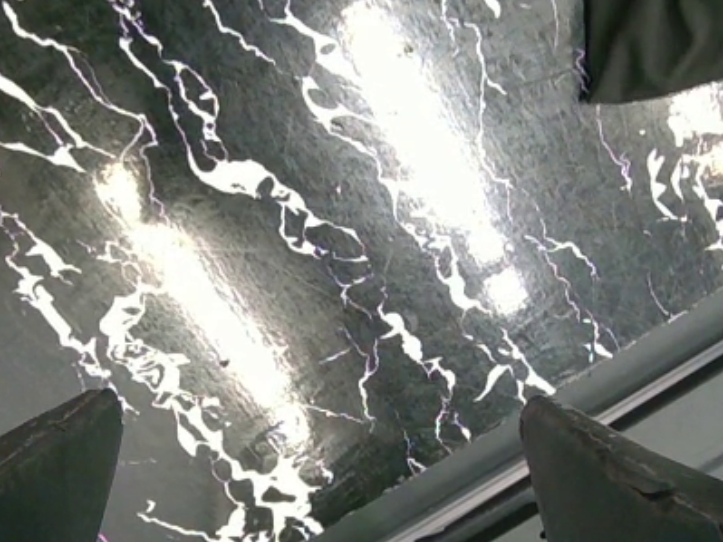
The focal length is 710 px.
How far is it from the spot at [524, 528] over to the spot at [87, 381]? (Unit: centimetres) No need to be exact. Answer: Looks like 24 cm.
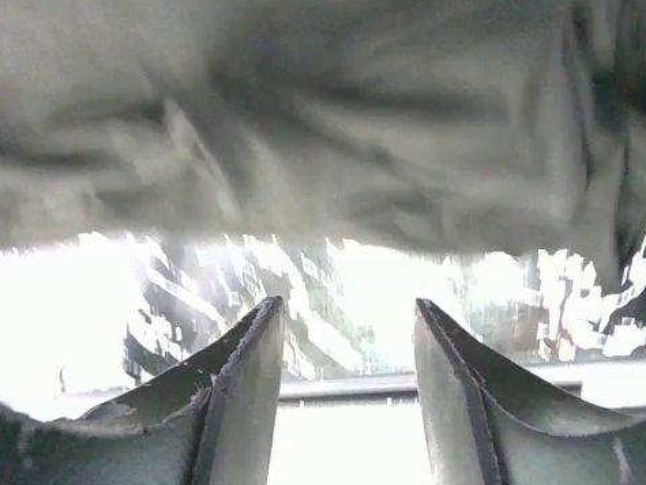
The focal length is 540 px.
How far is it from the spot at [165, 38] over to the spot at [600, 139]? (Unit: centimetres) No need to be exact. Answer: Looks like 18 cm.
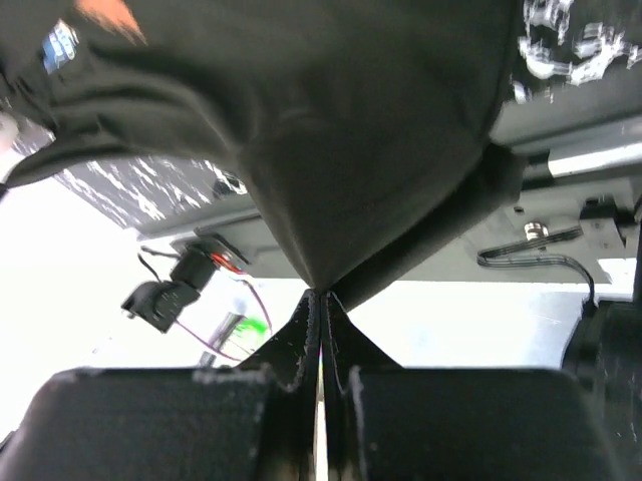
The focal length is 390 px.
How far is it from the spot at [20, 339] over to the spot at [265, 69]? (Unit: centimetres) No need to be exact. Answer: Looks like 78 cm.
